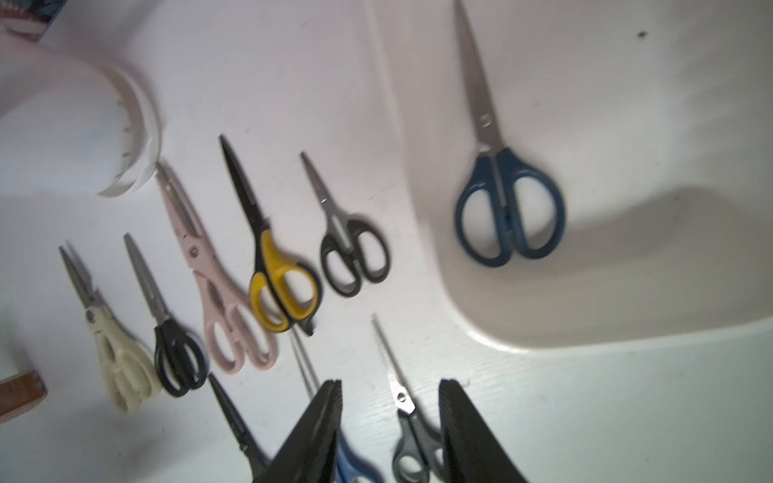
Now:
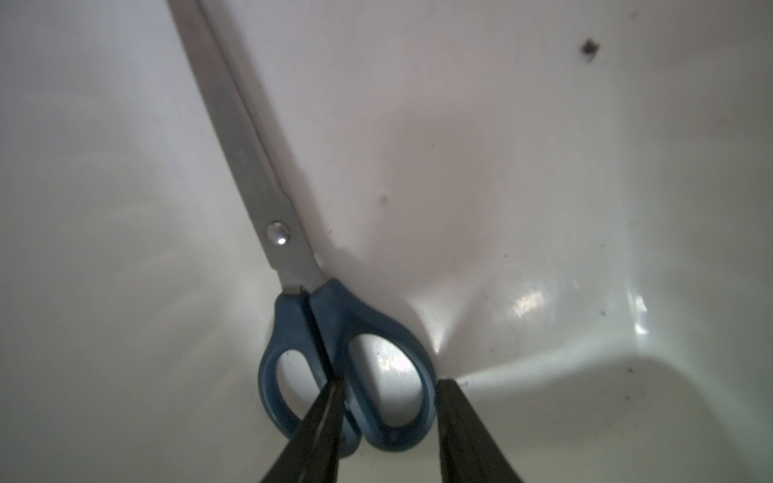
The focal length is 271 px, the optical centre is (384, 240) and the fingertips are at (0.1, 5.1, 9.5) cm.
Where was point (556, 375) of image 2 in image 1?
[632, 204]
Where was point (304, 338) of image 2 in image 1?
[488, 181]
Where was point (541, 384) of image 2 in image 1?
[624, 211]
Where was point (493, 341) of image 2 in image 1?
[594, 186]
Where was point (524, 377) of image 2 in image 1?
[614, 207]
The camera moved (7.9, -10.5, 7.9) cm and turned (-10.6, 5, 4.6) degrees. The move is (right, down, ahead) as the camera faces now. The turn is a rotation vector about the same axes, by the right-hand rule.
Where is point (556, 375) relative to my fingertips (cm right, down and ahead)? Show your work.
Match in image 1: (632, 204)
Lens distortion: small
Corrected for the turn = (632, 204) rotated by (10.6, -5, -4.6) degrees = (597, 137)
Shift in y = 137 - 375 = -238 px
Pixels from centre = 137 - 240 = -103 px
Depth = (focal length × move down - pixels from centre × move ahead) / shift = (271 × (-10.5) - (-103) × 7.9) / (-238) = (-2845.5 - (-813.7)) / (-238) = -2031.8 / (-238) = 8.5 cm
Right of the camera ≈ 5.4 cm
Down from the camera ≈ 4.0 cm
From the fingertips = (right, down, depth) - fingertips = (5.4, 4.0, 8.5) - (0.1, 5.1, 9.5) = (5.3, -1.1, -1.0) cm
Between the fingers? no
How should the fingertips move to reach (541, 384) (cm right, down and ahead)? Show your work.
Match in image 1: (624, 211)
Lens distortion: small
Corrected for the turn = (624, 211) rotated by (10.6, -5, -4.6) degrees = (589, 145)
Shift in y = 145 - 384 = -239 px
Pixels from centre = 145 - 240 = -95 px
Depth = (focal length × move down - pixels from centre × move ahead) / shift = (271 × (-10.5) - (-95) × 7.9) / (-239) = (-2845.5 - (-750.5)) / (-239) = -2095 / (-239) = 8.8 cm
Right of the camera ≈ 5.1 cm
Down from the camera ≈ 4.4 cm
From the fingertips = (right, down, depth) - fingertips = (5.1, 4.4, 8.8) - (0.1, 5.1, 9.5) = (5.0, -0.7, -0.7) cm
Between the fingers? no
